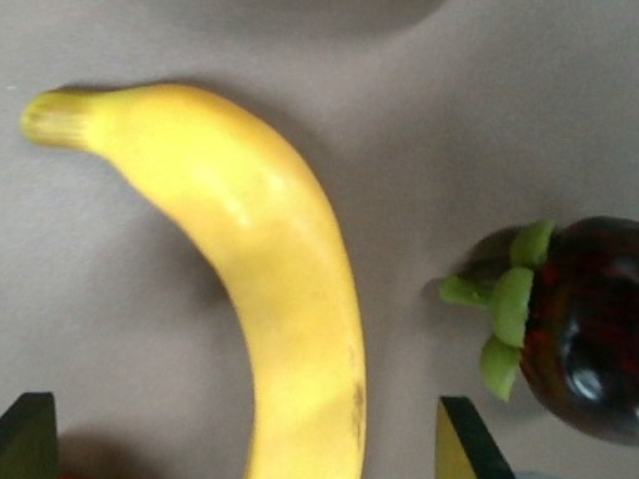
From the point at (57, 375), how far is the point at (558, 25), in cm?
About 19.8 cm.
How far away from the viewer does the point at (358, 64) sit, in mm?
Around 196 mm.
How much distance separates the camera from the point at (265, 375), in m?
Depth: 0.185 m.
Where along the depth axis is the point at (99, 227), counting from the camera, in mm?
I'd estimate 206 mm.
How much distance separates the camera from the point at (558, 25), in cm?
That's 19.6 cm.
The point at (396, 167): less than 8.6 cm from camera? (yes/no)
No.
